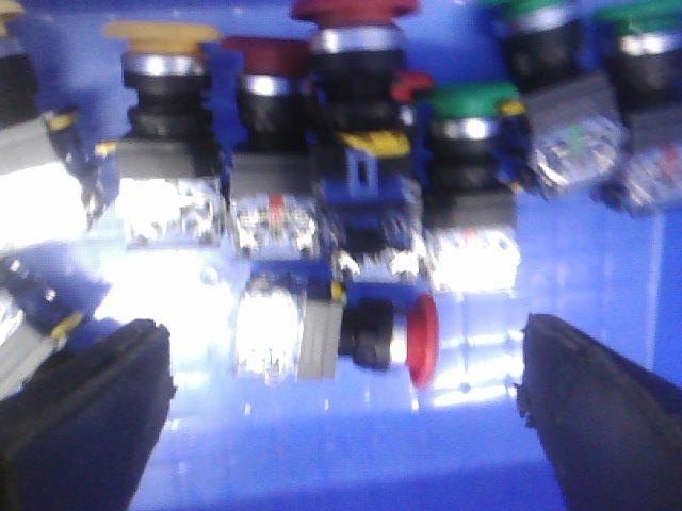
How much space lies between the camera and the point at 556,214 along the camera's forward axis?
0.789 ft

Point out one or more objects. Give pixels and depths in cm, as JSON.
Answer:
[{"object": "yellow button", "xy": [161, 48], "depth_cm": 16.0}, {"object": "red button", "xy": [422, 339], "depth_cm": 19.9}]

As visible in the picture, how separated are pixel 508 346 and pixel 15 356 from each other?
204 mm

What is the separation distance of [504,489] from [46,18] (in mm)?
272

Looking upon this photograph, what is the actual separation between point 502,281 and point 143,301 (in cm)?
13.8

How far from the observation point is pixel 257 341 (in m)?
0.190

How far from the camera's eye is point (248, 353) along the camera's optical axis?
0.191 m

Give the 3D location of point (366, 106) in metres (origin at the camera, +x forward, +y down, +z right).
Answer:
(0.157, -0.038, 0.007)

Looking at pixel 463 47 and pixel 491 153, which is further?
pixel 463 47

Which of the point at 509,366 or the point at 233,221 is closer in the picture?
the point at 233,221

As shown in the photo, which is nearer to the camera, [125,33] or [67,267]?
[125,33]

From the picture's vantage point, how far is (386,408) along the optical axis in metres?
0.246

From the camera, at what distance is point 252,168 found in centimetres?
17.1

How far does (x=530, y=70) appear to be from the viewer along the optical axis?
0.606ft

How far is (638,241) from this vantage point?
0.246 meters

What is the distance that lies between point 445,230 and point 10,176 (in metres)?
0.138

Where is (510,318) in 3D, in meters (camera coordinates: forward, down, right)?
(0.248, 0.040, 0.080)

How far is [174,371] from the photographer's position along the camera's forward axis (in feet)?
0.732
